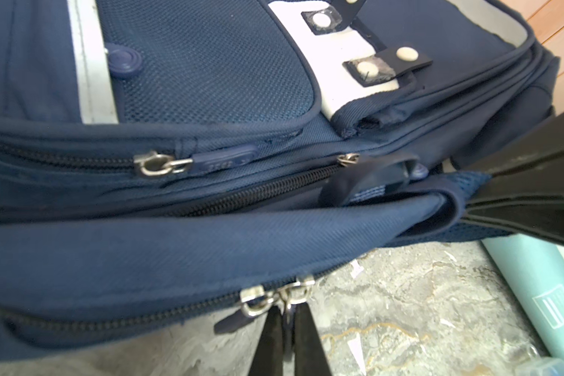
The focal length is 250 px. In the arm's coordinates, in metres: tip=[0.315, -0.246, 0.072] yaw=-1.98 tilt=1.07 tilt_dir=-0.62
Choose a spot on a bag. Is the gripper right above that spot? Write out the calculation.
Bag: at (176, 169)
Spot straight below the gripper: (248, 326)
Error right in the picture: about -0.047 m
Error up in the picture: about 0.042 m
Picture right, in the arm's axes = (cos(yaw), sin(yaw)) = (cos(-1.98), sin(-1.98)) = (-0.398, -0.917)
Picture up, in the arm's axes = (-sin(yaw), cos(yaw)) = (0.917, -0.398)
Move = error right * picture right + error up * picture up = -0.047 * (-0.398, -0.917) + 0.042 * (0.917, -0.398) = (0.057, 0.026) m
Target = tip + move = (0.315, -0.246) + (0.057, 0.026) = (0.372, -0.220) m
Length of the move = sqrt(0.057^2 + 0.026^2) = 0.063 m
Lined up (within 0.02 m)? 0.063 >= 0.02, so no
